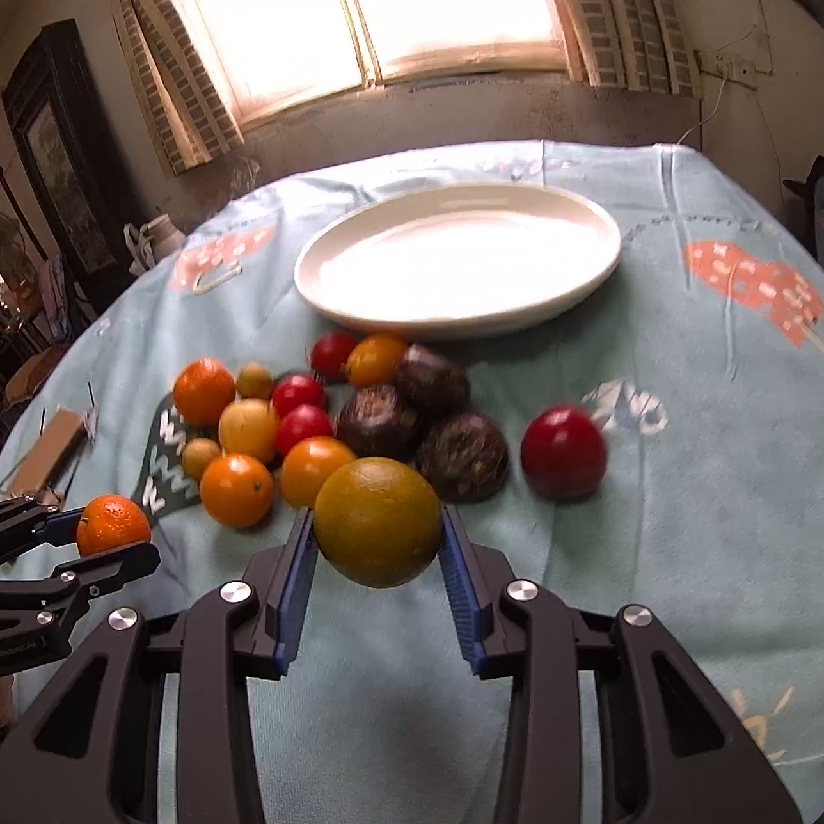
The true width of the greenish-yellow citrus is 1.5 inches.
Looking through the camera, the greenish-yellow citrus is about 4.0 inches away.
